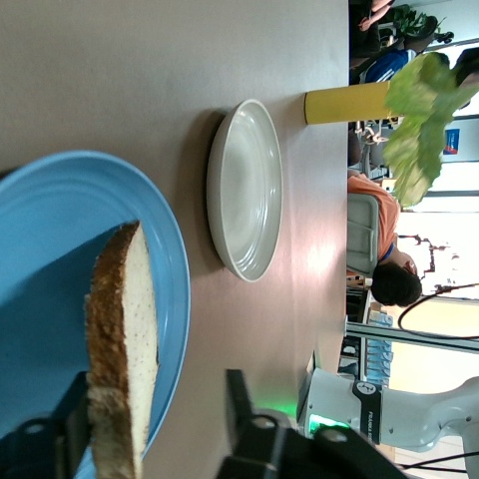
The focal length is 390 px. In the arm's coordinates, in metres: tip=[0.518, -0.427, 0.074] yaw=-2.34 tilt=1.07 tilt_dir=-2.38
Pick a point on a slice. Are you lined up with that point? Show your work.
Slice: at (119, 360)
Where the gripper would land if it went straight down: (37, 356)
Gap right in the image ≈ -0.023 m, after correcting for the viewing angle (in raw pixels, the point is right of the landing spot)
Gap up in the image ≈ 0.022 m
Image right, in the arm's axes = (cos(yaw), sin(yaw)) = (cos(-2.34), sin(-2.34)) = (-0.696, -0.718)
Image up, in the arm's axes = (-sin(yaw), cos(yaw)) = (0.718, -0.696)
Move = gap right × image right + gap up × image up = -0.023 × (-0.696, -0.718) + 0.022 × (0.718, -0.696) = (0.032, 0.001) m
Target = tip + move = (0.518, -0.427) + (0.032, 0.001) = (0.550, -0.426) m
Length of the move = √(0.032² + 0.001²) = 0.032 m
Lined up (within 0.02 m)? 0.032 ≥ 0.02, so no
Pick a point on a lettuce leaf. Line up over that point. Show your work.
Lettuce leaf: at (419, 121)
Where the gripper would land if it went straight down: (37, 356)
Gap right in the image ≈ 0.367 m
Gap up in the image ≈ 0.157 m
Image right, in the arm's axes = (cos(yaw), sin(yaw)) = (cos(-2.34), sin(-2.34)) = (-0.696, -0.718)
Image up, in the arm's axes = (-sin(yaw), cos(yaw)) = (0.718, -0.696)
Move = gap right × image right + gap up × image up = 0.367 × (-0.696, -0.718) + 0.157 × (0.718, -0.696) = (-0.143, -0.373) m
Target = tip + move = (0.518, -0.427) + (-0.143, -0.373) = (0.375, -0.800) m
Length of the move = √((-0.143)² + (-0.373)²) = 0.399 m
Lined up already (within 0.02 m)? 0.399 ≥ 0.02, so no
